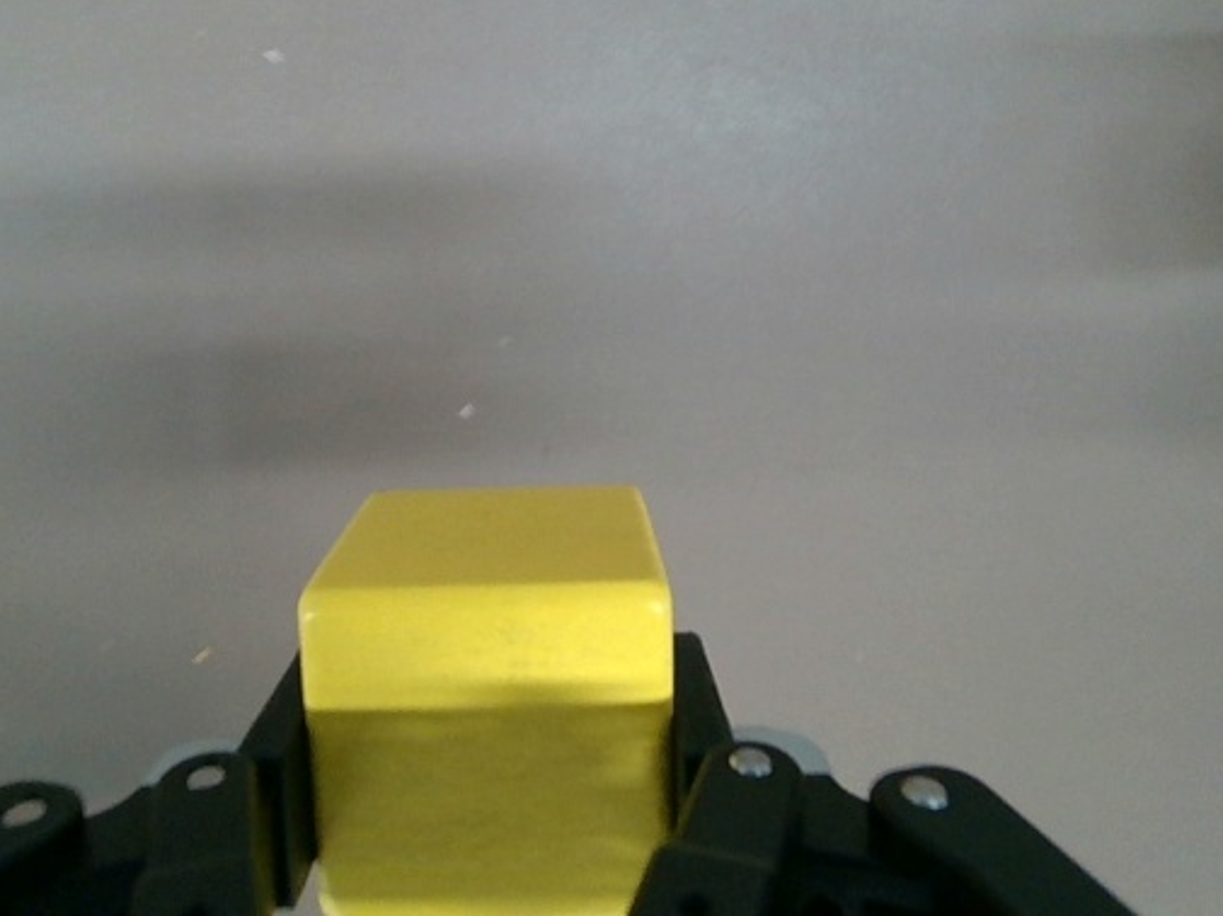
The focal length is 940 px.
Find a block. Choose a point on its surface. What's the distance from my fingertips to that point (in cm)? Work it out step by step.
Where the fingertips would meet: pixel (501, 679), depth ~ 16.4 cm
Block: pixel (485, 631), depth ~ 12.6 cm
Forward = object depth - fingertip depth = 12.6 - 16.4 = -3.8 cm
Right of the fingertips ~ 0.0 cm
Down from the fingertips ~ -2.0 cm
Distance = sqrt(forward**2 + right**2 + down**2) = sqrt((-3.8)**2 + 0.0**2 + (-2.0)**2) = 4.3 cm
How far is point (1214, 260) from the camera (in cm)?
42.3
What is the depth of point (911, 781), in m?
0.107
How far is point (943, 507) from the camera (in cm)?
44.3
